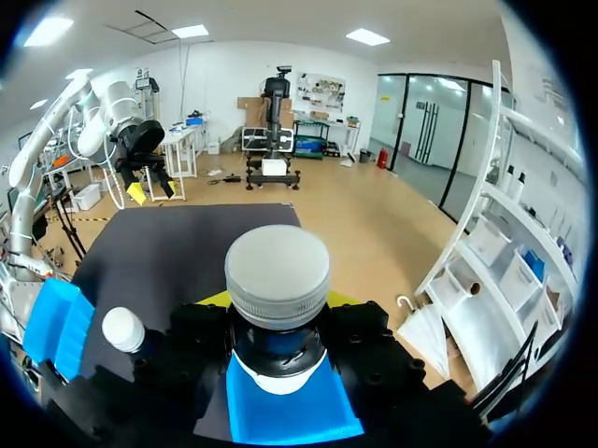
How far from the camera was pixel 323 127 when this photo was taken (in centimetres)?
388.4

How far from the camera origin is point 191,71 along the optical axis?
2.800 m

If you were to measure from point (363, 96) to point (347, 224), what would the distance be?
3.589 m

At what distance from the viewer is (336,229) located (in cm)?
197.7

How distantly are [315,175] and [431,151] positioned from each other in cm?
219.5

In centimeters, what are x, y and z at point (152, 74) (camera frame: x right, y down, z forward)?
(-283.2, -303.0, 255.1)

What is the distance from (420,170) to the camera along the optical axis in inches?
118.52

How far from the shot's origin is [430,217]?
2.360 m

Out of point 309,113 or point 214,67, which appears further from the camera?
point 309,113

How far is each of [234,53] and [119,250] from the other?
4205 millimetres

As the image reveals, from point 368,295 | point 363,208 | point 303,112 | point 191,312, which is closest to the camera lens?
point 191,312

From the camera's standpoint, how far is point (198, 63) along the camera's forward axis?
275.4 centimetres

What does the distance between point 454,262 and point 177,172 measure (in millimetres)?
3493

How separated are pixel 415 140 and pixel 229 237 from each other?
3.910m

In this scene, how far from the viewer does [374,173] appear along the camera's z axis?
3556mm

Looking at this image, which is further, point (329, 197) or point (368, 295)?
point (329, 197)

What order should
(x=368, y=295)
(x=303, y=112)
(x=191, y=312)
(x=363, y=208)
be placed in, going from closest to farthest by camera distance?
(x=191, y=312)
(x=368, y=295)
(x=363, y=208)
(x=303, y=112)

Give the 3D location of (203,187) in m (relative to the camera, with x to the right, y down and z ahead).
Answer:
(-1.128, -0.416, 2.452)

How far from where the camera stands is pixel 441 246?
1.797 m

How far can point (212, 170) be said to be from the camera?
2.929 metres

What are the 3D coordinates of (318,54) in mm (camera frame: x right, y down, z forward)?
(648, -3506, 3108)

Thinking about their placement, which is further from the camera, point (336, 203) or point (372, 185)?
point (372, 185)

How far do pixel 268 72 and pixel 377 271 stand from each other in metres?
3.985
